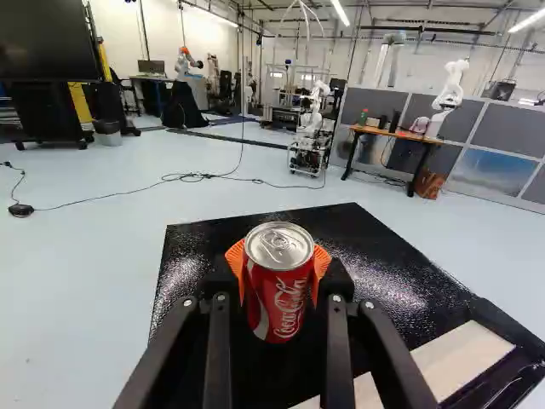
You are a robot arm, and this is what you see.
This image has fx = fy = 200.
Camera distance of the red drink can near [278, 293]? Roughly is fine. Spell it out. seventeen centimetres
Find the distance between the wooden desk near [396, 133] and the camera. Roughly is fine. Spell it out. two hundred fifty-six centimetres
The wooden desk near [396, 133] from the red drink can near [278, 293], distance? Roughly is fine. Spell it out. three hundred one centimetres
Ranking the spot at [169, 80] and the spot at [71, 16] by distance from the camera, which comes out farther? the spot at [169, 80]
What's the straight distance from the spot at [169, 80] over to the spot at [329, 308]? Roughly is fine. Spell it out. seven hundred four centimetres
